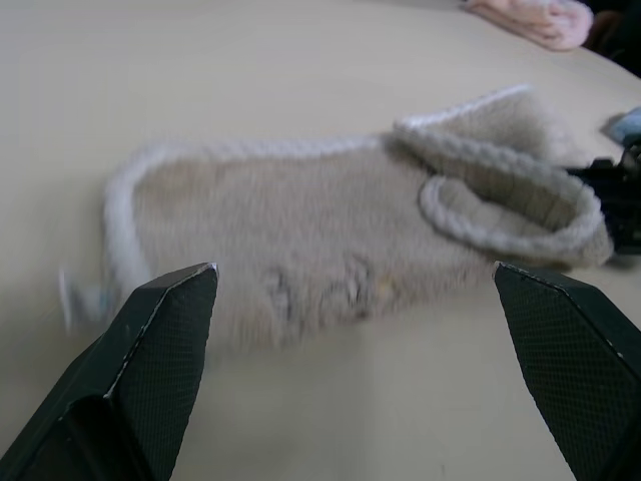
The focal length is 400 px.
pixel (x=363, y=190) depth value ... 20.5 centimetres.
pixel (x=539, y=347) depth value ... 8.3 centimetres.
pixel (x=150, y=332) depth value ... 6.6 centimetres.
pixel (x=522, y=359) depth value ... 9.0 centimetres.
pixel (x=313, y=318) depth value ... 14.4 centimetres.
